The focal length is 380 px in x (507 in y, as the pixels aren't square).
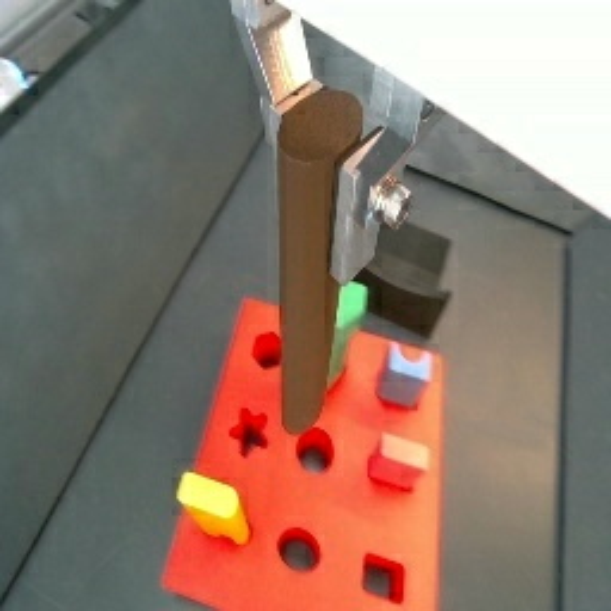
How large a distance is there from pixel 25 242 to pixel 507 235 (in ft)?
2.04

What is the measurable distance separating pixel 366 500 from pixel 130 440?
0.26 metres

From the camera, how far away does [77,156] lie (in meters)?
0.42

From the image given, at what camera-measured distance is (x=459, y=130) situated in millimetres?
580

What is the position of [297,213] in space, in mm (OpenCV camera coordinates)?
(0, -25, 132)

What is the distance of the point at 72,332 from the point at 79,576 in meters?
0.18

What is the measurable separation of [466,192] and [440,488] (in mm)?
363

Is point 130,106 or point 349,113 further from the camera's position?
point 130,106

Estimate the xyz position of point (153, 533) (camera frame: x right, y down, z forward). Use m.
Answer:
(-0.145, 0.170, 0.373)

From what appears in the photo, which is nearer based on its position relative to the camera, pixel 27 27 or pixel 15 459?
pixel 15 459

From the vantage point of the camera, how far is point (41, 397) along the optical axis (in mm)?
371

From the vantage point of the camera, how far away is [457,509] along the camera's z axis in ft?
1.29

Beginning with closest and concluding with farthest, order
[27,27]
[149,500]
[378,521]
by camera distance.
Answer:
[378,521], [149,500], [27,27]

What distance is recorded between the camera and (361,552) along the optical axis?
1.077ft

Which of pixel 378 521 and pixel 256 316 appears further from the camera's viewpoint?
pixel 256 316

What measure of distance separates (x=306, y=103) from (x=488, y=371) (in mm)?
423

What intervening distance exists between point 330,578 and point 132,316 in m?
0.31

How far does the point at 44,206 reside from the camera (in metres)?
0.39

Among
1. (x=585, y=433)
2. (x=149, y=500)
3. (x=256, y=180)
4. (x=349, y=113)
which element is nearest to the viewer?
(x=349, y=113)

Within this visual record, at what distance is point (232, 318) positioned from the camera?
1.577ft

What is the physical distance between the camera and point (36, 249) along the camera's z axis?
38.0 cm

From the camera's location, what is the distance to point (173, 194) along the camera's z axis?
49.9cm

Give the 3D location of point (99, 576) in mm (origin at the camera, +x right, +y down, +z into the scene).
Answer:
(-191, 193, 355)
